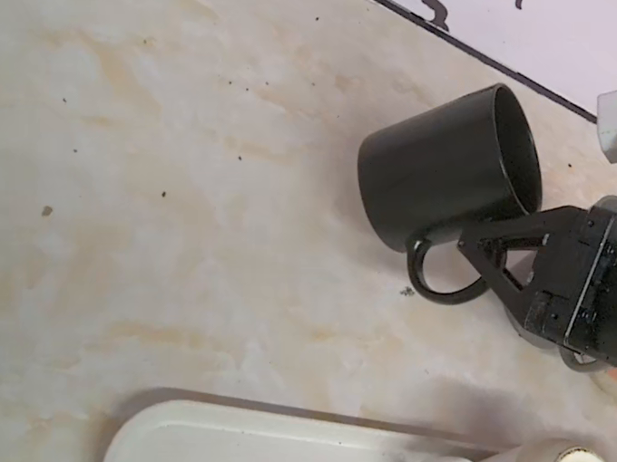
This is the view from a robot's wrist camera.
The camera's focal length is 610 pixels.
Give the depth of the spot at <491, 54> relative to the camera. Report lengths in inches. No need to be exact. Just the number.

27

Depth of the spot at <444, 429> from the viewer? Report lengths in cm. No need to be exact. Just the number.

41

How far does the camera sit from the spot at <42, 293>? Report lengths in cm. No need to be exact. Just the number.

36

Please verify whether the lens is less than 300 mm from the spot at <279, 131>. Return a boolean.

False

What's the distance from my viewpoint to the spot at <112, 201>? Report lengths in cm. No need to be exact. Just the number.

40

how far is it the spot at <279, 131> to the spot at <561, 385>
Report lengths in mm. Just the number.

299

